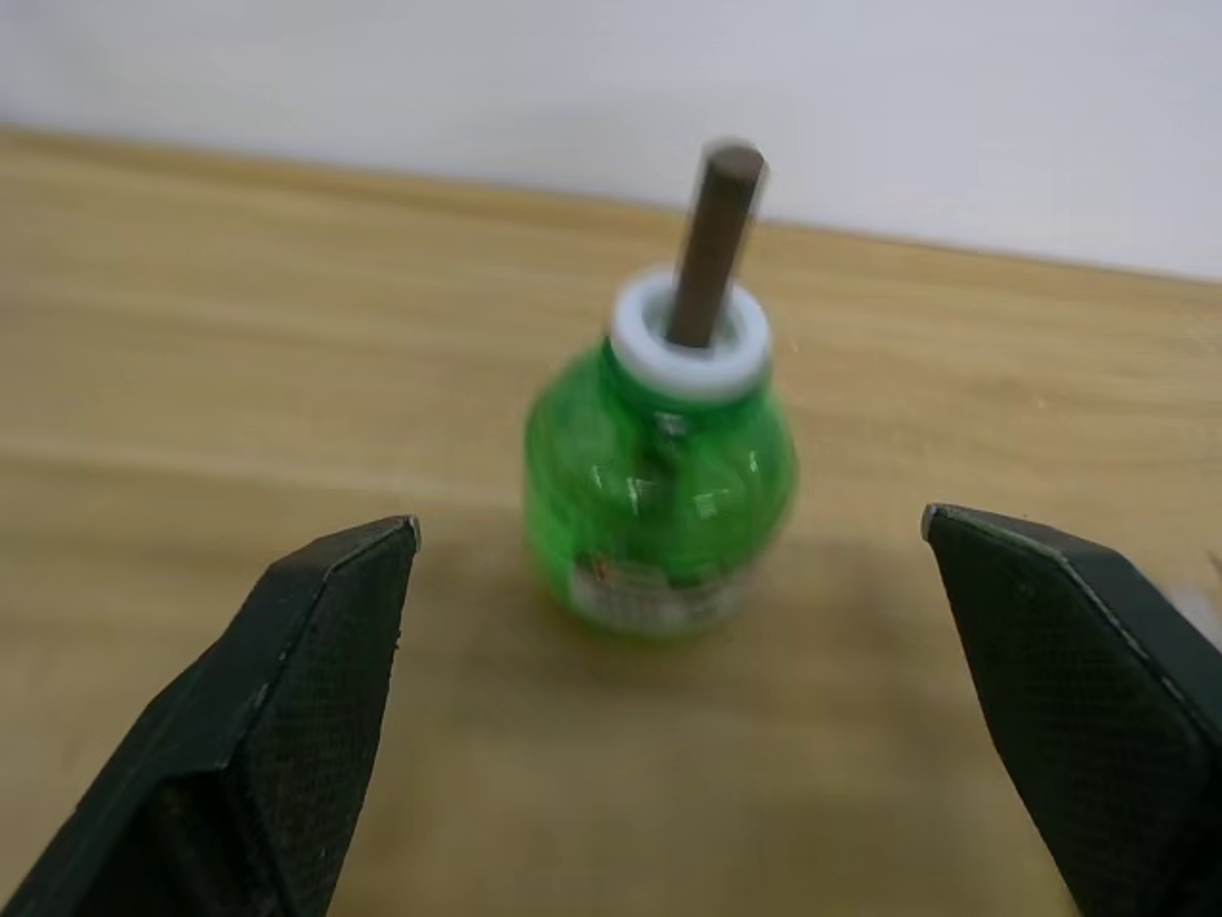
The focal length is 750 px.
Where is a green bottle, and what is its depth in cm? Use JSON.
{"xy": [663, 490], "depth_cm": 10.1}
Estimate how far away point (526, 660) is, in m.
0.113
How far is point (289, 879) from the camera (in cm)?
6.3
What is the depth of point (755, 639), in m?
0.117
